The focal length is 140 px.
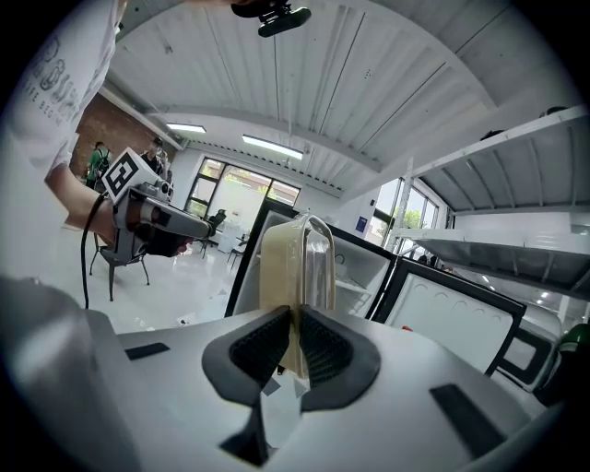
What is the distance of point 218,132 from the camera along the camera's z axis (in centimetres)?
278.0

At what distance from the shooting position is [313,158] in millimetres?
2830

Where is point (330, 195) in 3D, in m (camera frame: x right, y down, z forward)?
(1.025, -1.199, 4.015)

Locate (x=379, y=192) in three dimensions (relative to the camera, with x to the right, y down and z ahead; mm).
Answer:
(2780, -1466, 4154)

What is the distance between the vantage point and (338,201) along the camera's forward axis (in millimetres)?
4045

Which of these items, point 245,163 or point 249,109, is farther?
point 245,163

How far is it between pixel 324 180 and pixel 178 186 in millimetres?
4748

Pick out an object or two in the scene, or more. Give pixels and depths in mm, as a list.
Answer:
- container (293, 266): 110 mm

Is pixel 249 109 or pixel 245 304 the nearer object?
pixel 245 304

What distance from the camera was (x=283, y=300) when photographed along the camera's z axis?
11.2 cm

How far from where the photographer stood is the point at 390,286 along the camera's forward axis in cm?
33.3

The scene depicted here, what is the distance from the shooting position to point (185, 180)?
373.6 centimetres

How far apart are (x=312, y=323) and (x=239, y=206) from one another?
14.376 feet

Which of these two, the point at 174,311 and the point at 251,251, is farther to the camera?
the point at 174,311

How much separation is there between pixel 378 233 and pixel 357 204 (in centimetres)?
133.4

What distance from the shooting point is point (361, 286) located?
1.410 ft

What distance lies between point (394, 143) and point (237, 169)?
4079mm

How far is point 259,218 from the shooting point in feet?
1.105
